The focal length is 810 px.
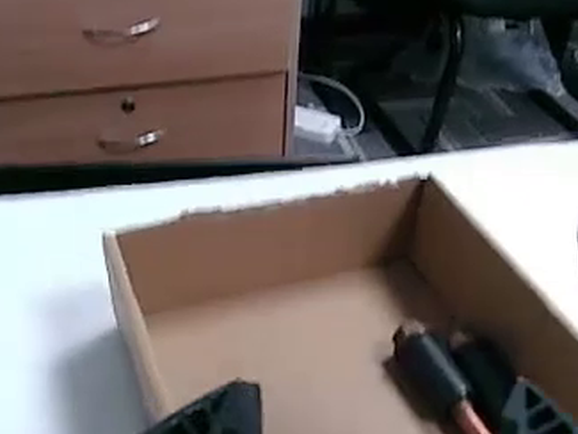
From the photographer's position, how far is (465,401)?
0.302 m

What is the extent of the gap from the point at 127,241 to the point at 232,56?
0.782 metres

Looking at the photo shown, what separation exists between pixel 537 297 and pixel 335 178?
16.7 cm

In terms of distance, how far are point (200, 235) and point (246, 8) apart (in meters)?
0.752

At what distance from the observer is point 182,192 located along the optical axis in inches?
16.57

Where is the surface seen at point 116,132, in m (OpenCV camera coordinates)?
(-0.233, -0.114, 1.098)

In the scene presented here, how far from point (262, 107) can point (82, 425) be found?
0.862 m

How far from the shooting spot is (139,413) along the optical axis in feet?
1.009

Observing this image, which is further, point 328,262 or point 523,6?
point 523,6

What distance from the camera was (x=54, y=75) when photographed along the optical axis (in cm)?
102.3

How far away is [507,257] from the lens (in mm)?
314

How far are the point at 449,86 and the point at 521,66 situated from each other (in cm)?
38.9

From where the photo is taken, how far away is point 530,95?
172.2cm

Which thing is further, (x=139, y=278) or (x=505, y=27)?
(x=505, y=27)

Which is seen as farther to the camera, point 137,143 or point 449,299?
point 137,143

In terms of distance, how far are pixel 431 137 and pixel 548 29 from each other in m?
0.513

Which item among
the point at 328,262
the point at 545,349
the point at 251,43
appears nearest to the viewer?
the point at 545,349

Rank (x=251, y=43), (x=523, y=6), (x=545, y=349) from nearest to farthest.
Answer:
(x=545, y=349), (x=251, y=43), (x=523, y=6)

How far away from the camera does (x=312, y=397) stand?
0.317 metres

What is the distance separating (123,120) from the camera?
108.8 cm

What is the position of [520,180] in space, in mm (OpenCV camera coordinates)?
(128, -20, 447)

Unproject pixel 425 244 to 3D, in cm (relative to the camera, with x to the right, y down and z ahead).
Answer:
(6.2, 1.3, 36.6)

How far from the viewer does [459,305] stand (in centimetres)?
34.6
